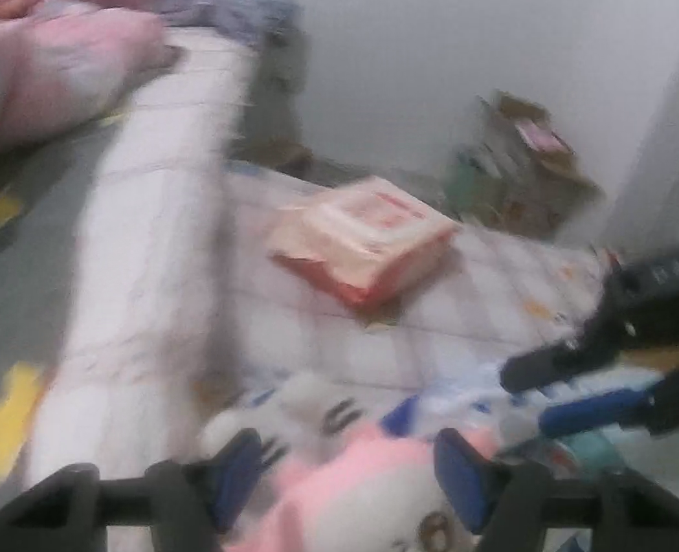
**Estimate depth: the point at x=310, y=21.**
161.3 centimeters

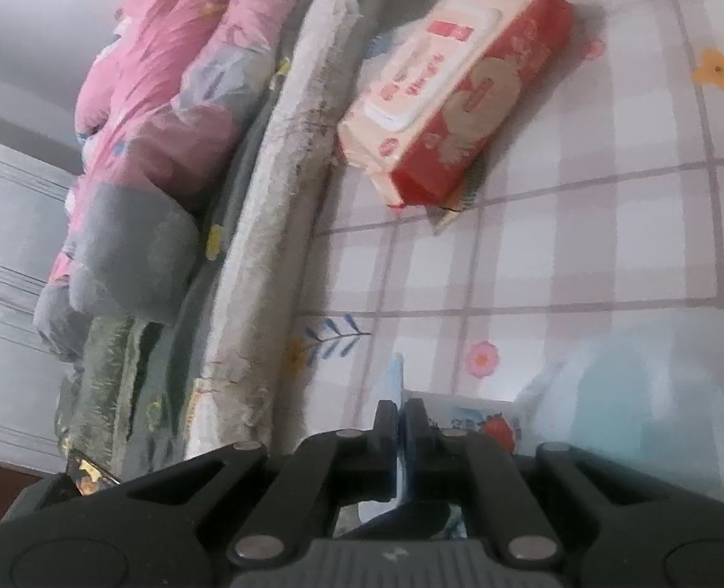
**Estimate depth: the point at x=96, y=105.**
134.8 centimeters

